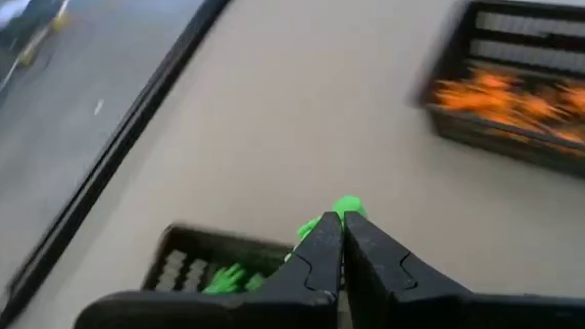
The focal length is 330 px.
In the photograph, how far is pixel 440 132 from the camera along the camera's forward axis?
0.258 m

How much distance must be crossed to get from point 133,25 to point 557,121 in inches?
97.63

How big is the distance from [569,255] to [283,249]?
0.181m

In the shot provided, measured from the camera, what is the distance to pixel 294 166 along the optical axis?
295 millimetres

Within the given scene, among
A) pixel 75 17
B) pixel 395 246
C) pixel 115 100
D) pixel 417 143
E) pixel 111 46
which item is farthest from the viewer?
pixel 75 17

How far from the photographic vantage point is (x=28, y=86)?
2.210m

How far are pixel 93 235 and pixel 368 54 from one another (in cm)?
32.6

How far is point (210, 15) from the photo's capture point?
434 mm

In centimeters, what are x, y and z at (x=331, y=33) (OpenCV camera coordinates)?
(4.2, -14.3, 36.3)

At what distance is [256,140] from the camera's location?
322 mm

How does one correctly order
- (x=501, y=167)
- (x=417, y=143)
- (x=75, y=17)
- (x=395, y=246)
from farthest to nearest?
1. (x=75, y=17)
2. (x=417, y=143)
3. (x=501, y=167)
4. (x=395, y=246)

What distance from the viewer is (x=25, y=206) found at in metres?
1.648

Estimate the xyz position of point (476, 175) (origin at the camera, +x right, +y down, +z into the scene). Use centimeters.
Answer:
(13.7, 0.8, 24.3)

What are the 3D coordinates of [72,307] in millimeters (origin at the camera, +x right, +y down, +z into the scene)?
(-196, 127, 293)

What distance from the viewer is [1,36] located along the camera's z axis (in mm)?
2543

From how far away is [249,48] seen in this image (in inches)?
15.38

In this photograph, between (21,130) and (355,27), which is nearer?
(355,27)

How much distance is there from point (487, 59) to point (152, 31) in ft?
7.273

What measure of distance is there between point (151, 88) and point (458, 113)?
13.07 inches

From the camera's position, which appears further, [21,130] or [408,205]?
[21,130]

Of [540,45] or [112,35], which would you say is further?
[112,35]

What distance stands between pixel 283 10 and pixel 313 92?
5.63 inches

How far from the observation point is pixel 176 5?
215.1 centimetres
